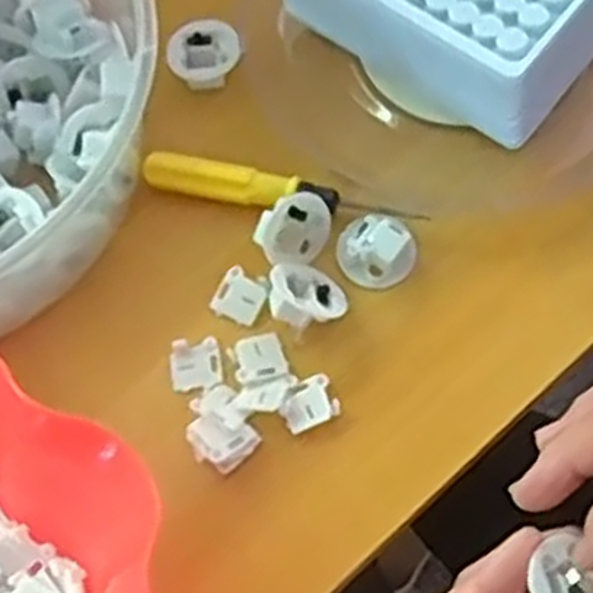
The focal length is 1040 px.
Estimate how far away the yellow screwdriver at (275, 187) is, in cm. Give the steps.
Edge pixels: (142, 169), (430, 217)
Physical size across the view: about 12.2 cm
Size in the image = sqrt((430 - 142)^2 + (217 - 169)^2) = 292 px
Distance from the camera = focal length * physical size / size in the image = 1040 * 12.2 / 292 = 43.5 cm
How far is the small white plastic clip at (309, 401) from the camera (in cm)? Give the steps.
Edge pixels: (281, 417), (333, 392)
Physical size across the view: about 2.2 cm
Size in the image = sqrt((333 - 281)^2 + (417 - 392)^2) = 58 px
Distance from the camera = focal length * physical size / size in the image = 1040 * 2.2 / 58 = 39.4 cm
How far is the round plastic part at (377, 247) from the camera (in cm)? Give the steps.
Edge pixels: (335, 252), (418, 252)
Physical size across the view: about 3.4 cm
Size in the image = 418 - 335 = 83 px
Distance from the camera = focal length * physical size / size in the image = 1040 * 3.4 / 83 = 42.6 cm
